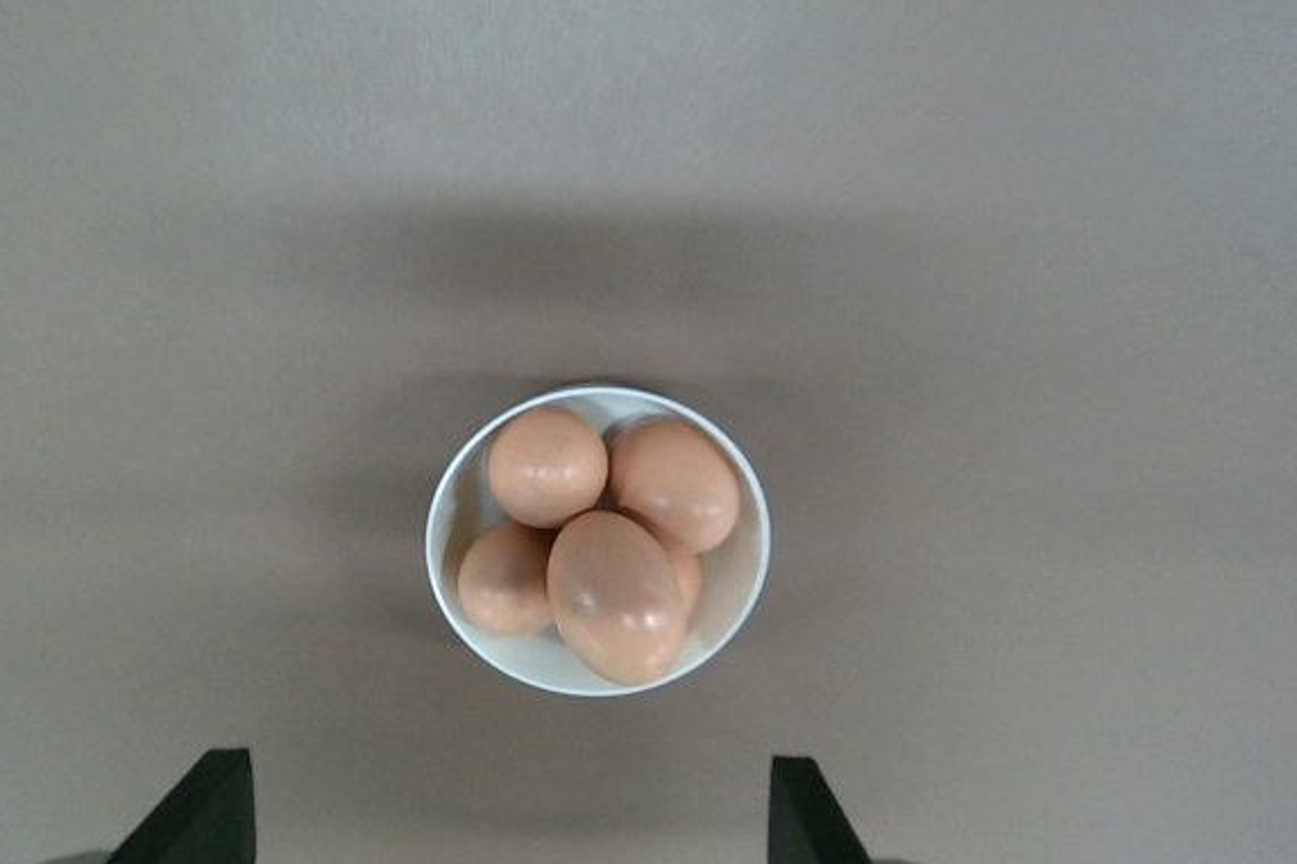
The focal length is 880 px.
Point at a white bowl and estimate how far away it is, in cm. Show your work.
Position in the image: (538, 661)
Edges: (427, 539), (769, 539)
Apparent span = 769 - 427 = 342 px
Physical span ~ 12.1 cm
Depth = focal length * physical span / apparent span = 880 * 12.1 / 342 = 31.1 cm
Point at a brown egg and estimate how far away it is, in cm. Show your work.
Position in the image: (620, 608)
Edges: (587, 513), (643, 681)
Apparent span = sqrt((643 - 587)**2 + (681 - 513)**2) = 177 px
Physical span ~ 5.8 cm
Depth = focal length * physical span / apparent span = 880 * 5.8 / 177 = 28.8 cm
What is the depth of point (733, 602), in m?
0.32
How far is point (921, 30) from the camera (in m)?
0.29
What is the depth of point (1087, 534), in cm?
36.3
